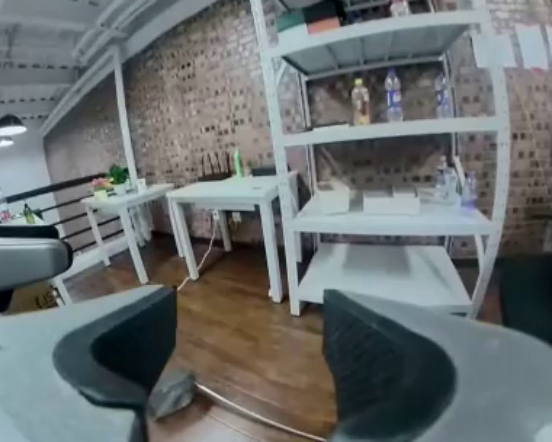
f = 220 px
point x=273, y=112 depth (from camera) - 0.903 meters
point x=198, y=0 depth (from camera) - 1.314 meters
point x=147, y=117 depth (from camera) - 2.026 meters
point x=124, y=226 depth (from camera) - 1.468 meters
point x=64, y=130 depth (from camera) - 3.090 meters
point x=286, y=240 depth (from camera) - 1.134 meters
